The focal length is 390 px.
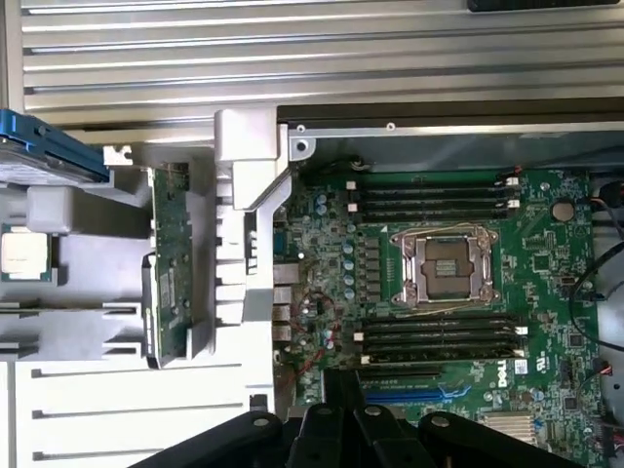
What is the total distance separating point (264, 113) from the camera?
0.209 m

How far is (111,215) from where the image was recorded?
0.292 metres

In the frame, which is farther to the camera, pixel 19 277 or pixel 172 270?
pixel 19 277

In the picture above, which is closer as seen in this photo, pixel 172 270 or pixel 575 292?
pixel 172 270

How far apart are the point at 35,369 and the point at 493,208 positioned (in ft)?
1.541

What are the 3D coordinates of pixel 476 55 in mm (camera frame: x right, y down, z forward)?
(169, -187, 388)

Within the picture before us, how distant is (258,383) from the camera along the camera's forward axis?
20.7cm

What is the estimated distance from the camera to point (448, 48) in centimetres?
38.8

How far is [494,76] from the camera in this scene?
387 millimetres

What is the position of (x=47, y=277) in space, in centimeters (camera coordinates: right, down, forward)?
(-24.6, 3.6, 35.4)

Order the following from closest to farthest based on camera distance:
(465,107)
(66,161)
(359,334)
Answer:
(465,107)
(66,161)
(359,334)

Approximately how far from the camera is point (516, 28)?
39.0 cm

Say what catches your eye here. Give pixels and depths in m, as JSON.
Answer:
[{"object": "card", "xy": [171, 253], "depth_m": 0.309}, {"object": "motherboard", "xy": [547, 253], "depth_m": 0.358}]

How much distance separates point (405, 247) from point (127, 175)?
267 millimetres

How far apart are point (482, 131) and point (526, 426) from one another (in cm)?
28.7

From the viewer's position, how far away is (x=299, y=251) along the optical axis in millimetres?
359

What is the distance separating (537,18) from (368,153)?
0.872 feet

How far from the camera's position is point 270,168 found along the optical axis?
21.2 centimetres
